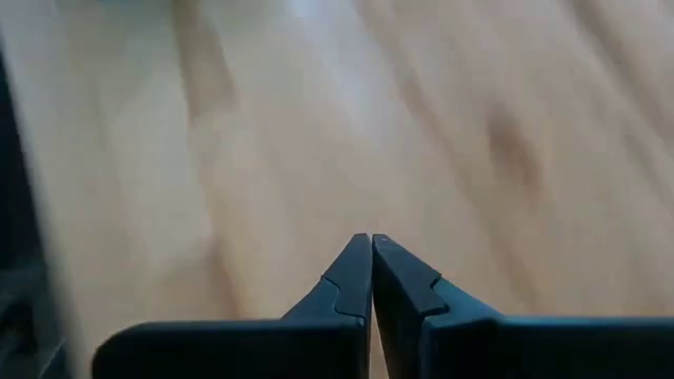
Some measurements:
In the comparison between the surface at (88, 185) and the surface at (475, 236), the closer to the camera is the surface at (475, 236).
